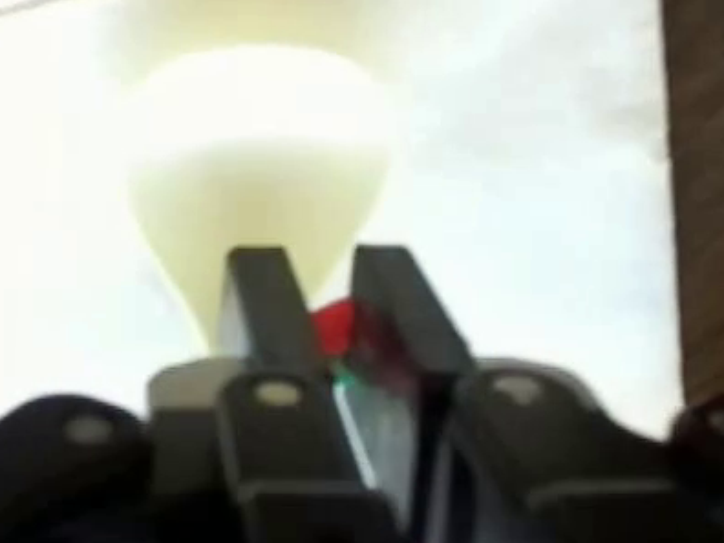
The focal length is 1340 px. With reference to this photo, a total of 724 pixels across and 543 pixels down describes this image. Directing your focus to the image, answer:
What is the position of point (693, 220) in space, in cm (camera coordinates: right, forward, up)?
(4.7, 20.9, 0.8)

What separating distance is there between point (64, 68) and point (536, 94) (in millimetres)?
63

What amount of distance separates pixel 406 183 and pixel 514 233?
0.019 meters

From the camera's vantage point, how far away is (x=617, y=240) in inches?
8.16

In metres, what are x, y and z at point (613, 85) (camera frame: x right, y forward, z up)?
(0.032, 0.189, 0.025)

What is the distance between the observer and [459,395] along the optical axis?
0.439 feet

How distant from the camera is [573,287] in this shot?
0.212 m

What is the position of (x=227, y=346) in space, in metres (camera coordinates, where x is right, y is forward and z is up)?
(-0.016, 0.155, -0.009)

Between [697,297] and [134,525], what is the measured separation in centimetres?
12.4

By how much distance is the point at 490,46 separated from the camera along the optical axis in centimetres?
18.1

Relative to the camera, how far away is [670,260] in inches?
8.35

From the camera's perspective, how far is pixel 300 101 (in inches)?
7.10

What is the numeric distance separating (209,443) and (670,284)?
0.106 m

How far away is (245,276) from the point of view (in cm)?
15.7

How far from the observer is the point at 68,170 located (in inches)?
7.14

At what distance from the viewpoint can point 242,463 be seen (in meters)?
0.116
